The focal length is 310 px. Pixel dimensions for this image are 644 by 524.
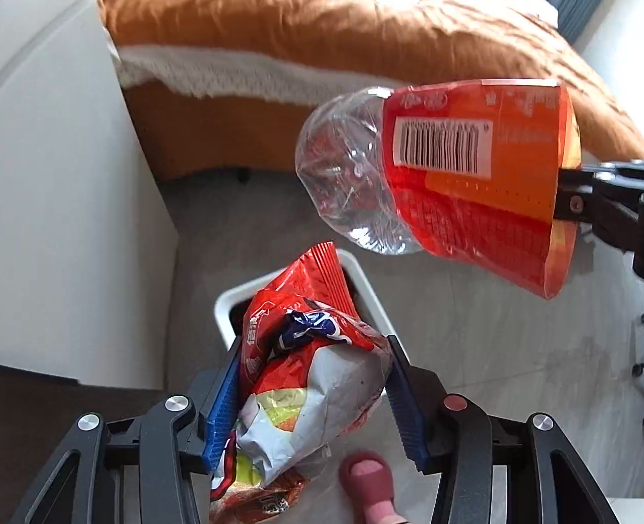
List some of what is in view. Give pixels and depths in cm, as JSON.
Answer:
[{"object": "crumpled snack bag", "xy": [296, 386], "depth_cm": 8.1}, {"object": "white trash bin", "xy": [231, 300], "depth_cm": 38.9}]

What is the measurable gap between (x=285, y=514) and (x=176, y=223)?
74.7 centimetres

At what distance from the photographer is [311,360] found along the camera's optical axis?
0.084 meters

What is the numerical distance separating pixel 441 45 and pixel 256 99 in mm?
339

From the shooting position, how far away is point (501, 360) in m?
0.738

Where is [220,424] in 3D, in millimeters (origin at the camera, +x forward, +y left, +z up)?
(71, 27, -43)

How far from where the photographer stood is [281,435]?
0.072m

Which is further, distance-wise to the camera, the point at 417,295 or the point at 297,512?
the point at 417,295

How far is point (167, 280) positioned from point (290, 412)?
56.5 cm

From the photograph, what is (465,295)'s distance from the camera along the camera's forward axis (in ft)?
2.621

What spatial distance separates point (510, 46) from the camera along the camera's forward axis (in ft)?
1.498

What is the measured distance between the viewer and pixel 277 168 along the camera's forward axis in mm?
690

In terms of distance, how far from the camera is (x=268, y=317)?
0.310 feet

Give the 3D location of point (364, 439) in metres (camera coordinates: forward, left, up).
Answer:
(0.606, -0.097, -0.392)

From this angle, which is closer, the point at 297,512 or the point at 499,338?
the point at 297,512

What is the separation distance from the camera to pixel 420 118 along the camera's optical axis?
3.14 inches

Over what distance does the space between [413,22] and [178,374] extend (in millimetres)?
833

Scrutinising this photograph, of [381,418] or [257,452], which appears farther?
[381,418]
